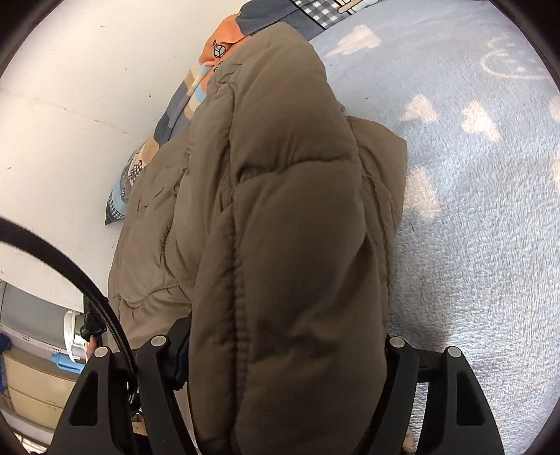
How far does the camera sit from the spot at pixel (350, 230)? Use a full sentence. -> Along the camera's viewing axis, the spot at pixel (350, 230) is 6.2 cm out.
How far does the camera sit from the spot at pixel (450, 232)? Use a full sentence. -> Along the camera's viewing axis, the spot at pixel (450, 232) is 7.8 cm out.
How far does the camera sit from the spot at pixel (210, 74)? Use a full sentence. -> Along the camera's viewing axis, the spot at pixel (210, 74) is 35.7 cm out.
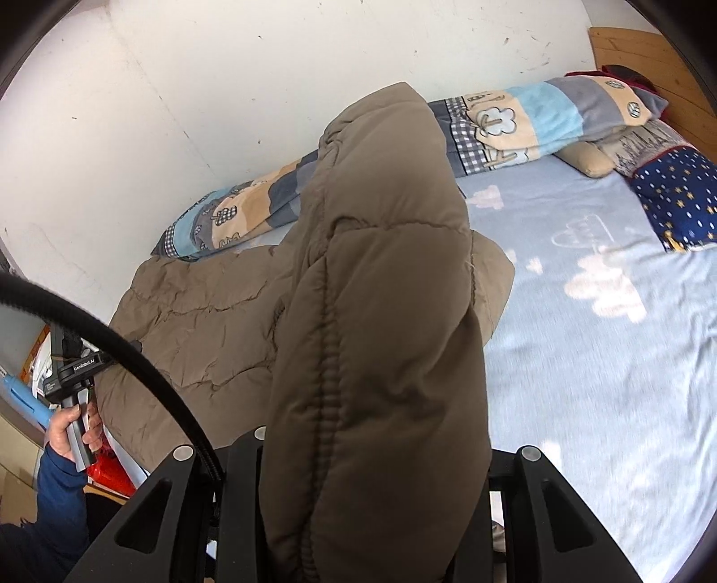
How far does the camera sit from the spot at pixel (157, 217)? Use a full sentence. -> Along the camera's viewing axis, the spot at pixel (157, 217) is 95.4 cm out.
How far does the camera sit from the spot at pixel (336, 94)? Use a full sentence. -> Along the camera's viewing axis, the spot at pixel (336, 94) is 84.2 cm out.
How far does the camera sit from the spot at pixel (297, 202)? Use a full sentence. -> Along the camera's viewing axis, the spot at pixel (297, 202) is 74.0 cm out.
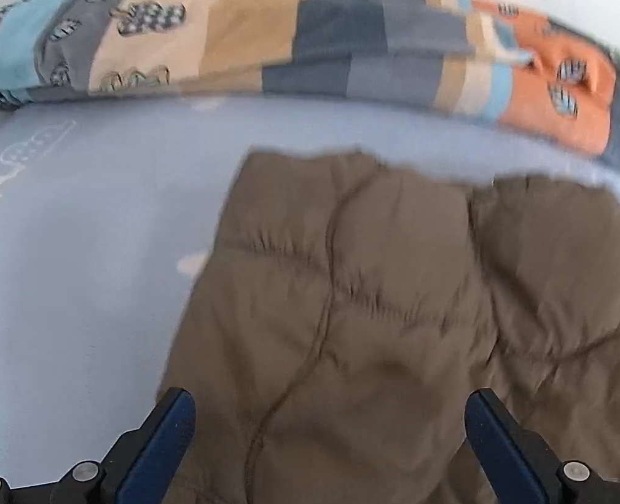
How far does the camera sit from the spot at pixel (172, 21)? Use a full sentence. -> Along the camera's viewing axis, the spot at pixel (172, 21) is 41.5 cm out.
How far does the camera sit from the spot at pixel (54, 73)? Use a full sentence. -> Along the camera's viewing axis, the spot at pixel (54, 73) is 40.2 cm out.
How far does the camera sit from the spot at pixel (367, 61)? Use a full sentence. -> Along the camera's viewing axis, the spot at pixel (367, 61) is 42.0 cm out.
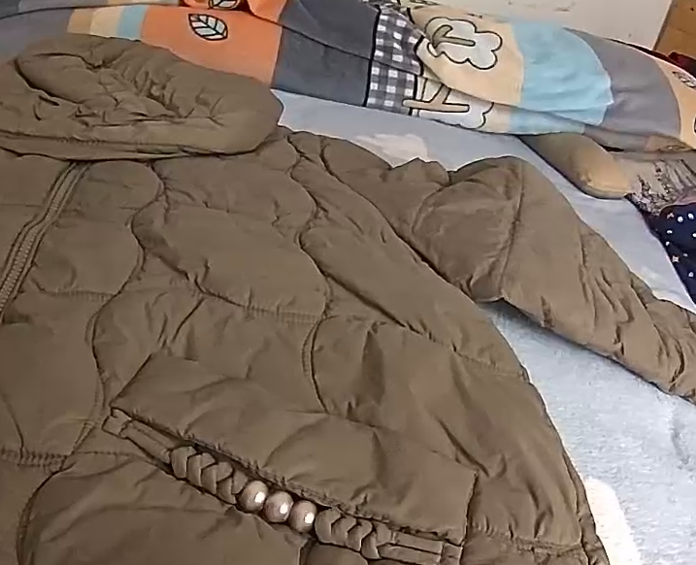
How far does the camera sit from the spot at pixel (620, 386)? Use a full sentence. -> Along the camera's viewing axis, the spot at pixel (620, 386) is 38.1 cm out.
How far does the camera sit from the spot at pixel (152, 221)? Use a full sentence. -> Along the camera's viewing axis, the spot at pixel (152, 221) is 31.7 cm out.
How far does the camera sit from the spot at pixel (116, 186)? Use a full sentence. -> Along the camera's viewing axis, the spot at pixel (116, 186) is 35.6 cm out.
